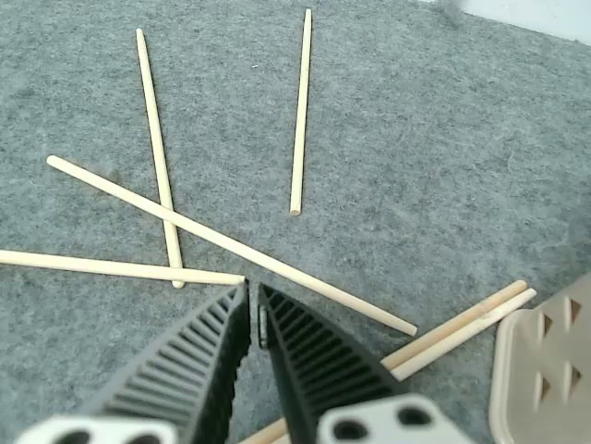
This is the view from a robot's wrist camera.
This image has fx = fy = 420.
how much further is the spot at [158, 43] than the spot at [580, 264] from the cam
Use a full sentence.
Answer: The spot at [158, 43] sits deeper in the scene than the spot at [580, 264], by 2.0 inches.
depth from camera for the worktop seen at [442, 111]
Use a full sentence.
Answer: The picture puts the worktop seen at [442, 111] at a depth of 11.0 inches.
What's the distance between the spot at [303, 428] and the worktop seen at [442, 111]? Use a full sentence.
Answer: Taking depth into account, the spot at [303, 428] and the worktop seen at [442, 111] are 9.8 inches apart.
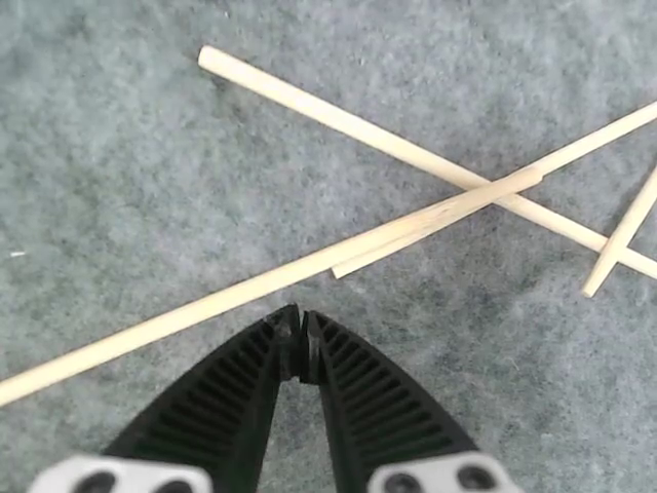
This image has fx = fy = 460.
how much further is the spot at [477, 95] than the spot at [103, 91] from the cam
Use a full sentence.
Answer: The spot at [477, 95] sits deeper in the scene than the spot at [103, 91], by 1.2 inches.
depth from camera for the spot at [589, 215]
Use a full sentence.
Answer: The picture puts the spot at [589, 215] at a depth of 6.6 inches.
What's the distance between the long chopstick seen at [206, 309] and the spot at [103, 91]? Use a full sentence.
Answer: Taking depth into account, the long chopstick seen at [206, 309] and the spot at [103, 91] are 2.6 inches apart.
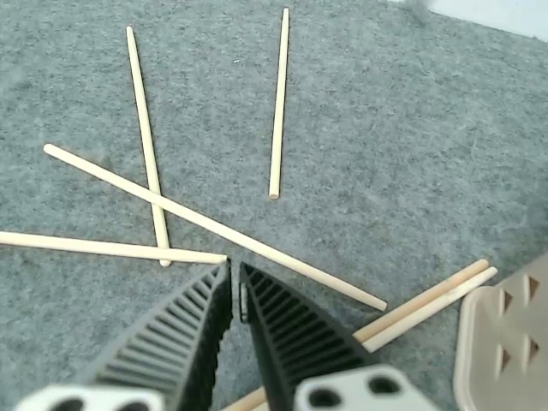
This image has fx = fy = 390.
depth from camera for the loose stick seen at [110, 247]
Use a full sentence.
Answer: The picture puts the loose stick seen at [110, 247] at a depth of 7.4 inches.
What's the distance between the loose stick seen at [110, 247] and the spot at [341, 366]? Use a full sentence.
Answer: Taking depth into account, the loose stick seen at [110, 247] and the spot at [341, 366] are 5.6 inches apart.
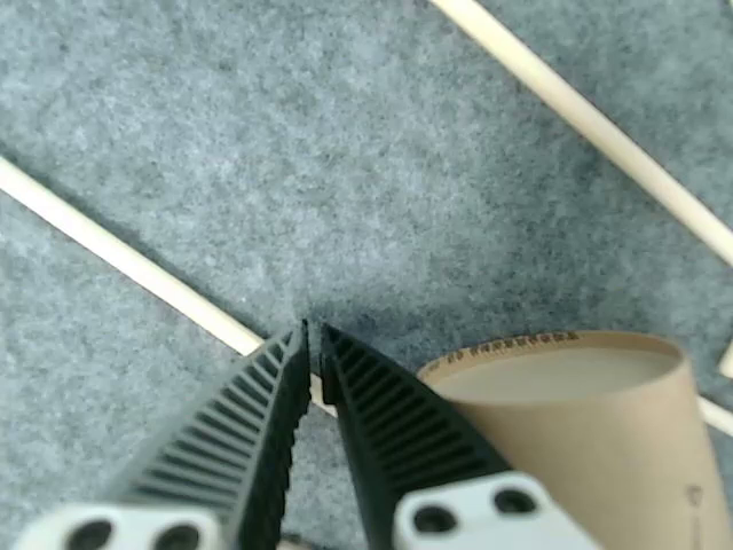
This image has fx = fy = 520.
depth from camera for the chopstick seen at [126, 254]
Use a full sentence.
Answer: The picture puts the chopstick seen at [126, 254] at a depth of 4.6 inches.
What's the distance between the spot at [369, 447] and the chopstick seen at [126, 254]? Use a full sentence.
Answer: Taking depth into account, the spot at [369, 447] and the chopstick seen at [126, 254] are 2.8 inches apart.
